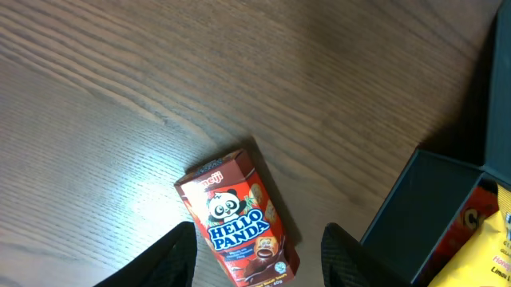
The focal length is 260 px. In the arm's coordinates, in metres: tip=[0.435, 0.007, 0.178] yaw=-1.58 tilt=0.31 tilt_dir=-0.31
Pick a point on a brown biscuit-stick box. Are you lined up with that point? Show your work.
Brown biscuit-stick box: pixel (220, 190)
Spot straight below the gripper: (241, 153)
Error right in the image ≈ -0.020 m
Error up in the image ≈ -0.032 m
Image right, in the arm's axes = (cos(yaw), sin(yaw)) = (cos(-1.58), sin(-1.58)) = (-0.009, -1.000)
Image up, in the arm's axes = (-sin(yaw), cos(yaw)) = (1.000, -0.009)
Move = error right × image right + error up × image up = -0.020 × (-0.009, -1.000) + (-0.032) × (1.000, -0.009) = (-0.032, 0.020) m
New position = tip + move = (0.435, 0.007) + (-0.032, 0.020) = (0.403, 0.027) m
Distance to move = √((-0.032)² + 0.020²) = 0.038 m
Lined up (within 0.02 m)? 0.038 ≥ 0.02, so no
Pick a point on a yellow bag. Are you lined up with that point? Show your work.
Yellow bag: pixel (477, 267)
Spot straight below the gripper: (241, 153)
Error right in the image ≈ 0.206 m
Error up in the image ≈ -0.094 m
Image right, in the arm's axes = (cos(yaw), sin(yaw)) = (cos(-1.58), sin(-1.58)) = (-0.009, -1.000)
Image up, in the arm's axes = (-sin(yaw), cos(yaw)) = (1.000, -0.009)
Move = error right × image right + error up × image up = 0.206 × (-0.009, -1.000) + (-0.094) × (1.000, -0.009) = (-0.096, -0.205) m
New position = tip + move = (0.435, 0.007) + (-0.096, -0.205) = (0.339, -0.198) m
Distance to move = √((-0.096)² + (-0.205)²) = 0.226 m
Lined up (within 0.02 m)? 0.226 ≥ 0.02, so no
